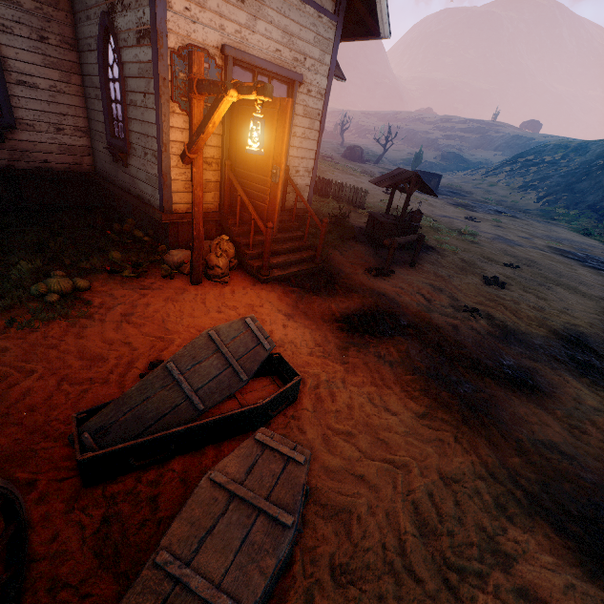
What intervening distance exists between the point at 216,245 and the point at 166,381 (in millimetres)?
3617

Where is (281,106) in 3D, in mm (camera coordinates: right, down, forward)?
(-321, -3127, 4873)

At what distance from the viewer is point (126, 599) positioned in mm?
1568

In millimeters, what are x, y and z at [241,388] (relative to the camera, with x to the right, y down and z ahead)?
(-685, 988, 3479)

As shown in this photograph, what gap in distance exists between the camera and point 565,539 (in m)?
2.59

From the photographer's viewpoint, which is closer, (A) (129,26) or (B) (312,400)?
(B) (312,400)

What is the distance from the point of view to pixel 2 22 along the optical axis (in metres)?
5.91

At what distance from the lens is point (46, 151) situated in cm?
713

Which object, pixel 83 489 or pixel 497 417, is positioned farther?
pixel 497 417

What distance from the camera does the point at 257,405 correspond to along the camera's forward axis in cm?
287

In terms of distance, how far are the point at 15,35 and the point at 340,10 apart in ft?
21.7

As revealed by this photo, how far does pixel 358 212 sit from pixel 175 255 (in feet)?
35.7

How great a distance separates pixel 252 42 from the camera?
5.54 meters

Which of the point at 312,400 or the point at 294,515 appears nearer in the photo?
the point at 294,515

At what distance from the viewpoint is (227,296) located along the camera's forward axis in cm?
532

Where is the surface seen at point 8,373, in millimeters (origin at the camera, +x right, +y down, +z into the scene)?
(-3023, 735, 3137)

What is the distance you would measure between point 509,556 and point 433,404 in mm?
1575

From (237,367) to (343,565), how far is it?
1873 millimetres

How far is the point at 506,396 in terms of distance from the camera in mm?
4183

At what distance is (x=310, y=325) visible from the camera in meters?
4.95

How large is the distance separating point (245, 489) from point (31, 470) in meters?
1.75

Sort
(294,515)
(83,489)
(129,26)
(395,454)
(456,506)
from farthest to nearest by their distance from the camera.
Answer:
(129,26), (395,454), (456,506), (83,489), (294,515)

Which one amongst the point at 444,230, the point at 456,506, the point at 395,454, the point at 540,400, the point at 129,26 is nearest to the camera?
the point at 456,506
